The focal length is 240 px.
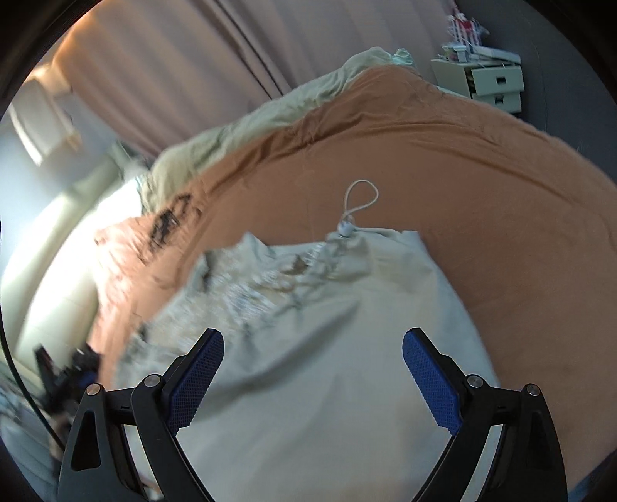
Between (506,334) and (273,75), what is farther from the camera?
(273,75)

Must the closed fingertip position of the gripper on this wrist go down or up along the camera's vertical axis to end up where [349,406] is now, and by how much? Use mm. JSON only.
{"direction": "down", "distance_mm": 90}

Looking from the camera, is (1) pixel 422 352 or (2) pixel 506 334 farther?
(2) pixel 506 334

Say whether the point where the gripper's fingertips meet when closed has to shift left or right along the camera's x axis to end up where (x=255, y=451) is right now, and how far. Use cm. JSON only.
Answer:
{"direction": "left", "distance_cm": 5.7}

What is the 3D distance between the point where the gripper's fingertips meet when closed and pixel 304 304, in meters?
0.16

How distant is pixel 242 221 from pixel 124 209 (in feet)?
3.27

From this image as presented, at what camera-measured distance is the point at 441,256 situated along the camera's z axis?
263 millimetres

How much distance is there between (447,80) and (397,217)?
1371mm

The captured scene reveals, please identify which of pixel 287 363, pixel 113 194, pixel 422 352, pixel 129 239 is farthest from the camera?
pixel 113 194

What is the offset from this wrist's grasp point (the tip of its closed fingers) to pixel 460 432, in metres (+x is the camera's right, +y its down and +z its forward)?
(0.040, 0.010, -0.086)

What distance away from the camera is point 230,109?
1.26 metres

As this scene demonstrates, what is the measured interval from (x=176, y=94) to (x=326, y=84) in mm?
1075

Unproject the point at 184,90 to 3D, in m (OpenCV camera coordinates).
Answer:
(-0.817, -1.126, 1.094)

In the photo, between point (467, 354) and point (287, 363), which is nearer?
point (467, 354)

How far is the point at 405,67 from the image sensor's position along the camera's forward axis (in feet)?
1.78

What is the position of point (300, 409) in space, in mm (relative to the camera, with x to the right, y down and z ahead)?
(-9, 142, 201)

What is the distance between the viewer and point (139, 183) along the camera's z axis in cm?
108.1

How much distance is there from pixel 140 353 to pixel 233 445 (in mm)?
341

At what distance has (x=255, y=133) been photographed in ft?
2.81

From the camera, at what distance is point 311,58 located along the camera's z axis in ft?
3.40

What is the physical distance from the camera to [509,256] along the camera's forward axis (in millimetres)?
212

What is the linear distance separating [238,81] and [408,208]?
4.700 ft

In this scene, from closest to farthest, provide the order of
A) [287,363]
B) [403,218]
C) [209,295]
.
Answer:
[287,363], [403,218], [209,295]

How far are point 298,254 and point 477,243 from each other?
9.74 inches

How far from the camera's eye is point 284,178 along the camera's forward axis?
593 mm

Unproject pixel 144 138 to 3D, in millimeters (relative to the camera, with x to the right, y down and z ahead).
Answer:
(-1229, -934, 1284)

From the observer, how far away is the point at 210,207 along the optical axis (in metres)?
0.76
